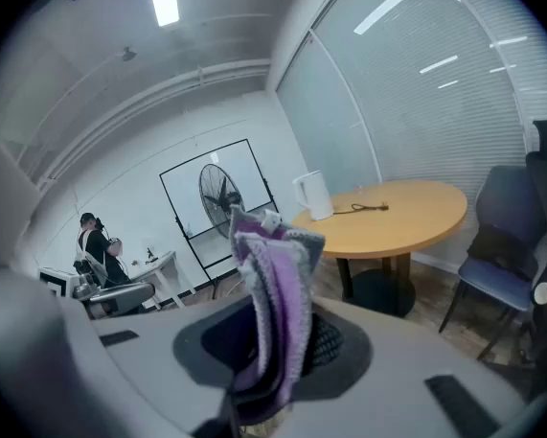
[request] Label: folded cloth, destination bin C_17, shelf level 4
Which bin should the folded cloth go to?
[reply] C_17
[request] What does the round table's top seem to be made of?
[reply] It seems to be made of wood or a wood-look laminate.
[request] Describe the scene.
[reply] A gripper holds folded purple and grey cloth in a white-walled room. Behind it are a round table with a white pitcher-like container, a dark blue chair and a large black fan in front of a whiteboard. A person in dark clothes and a cap is at the left, near a small white table.
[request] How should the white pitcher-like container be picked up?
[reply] By its side handle, kept upright
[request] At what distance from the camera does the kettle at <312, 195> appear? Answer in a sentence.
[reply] The camera is separated from the kettle at <312, 195> by 0.74 metres.
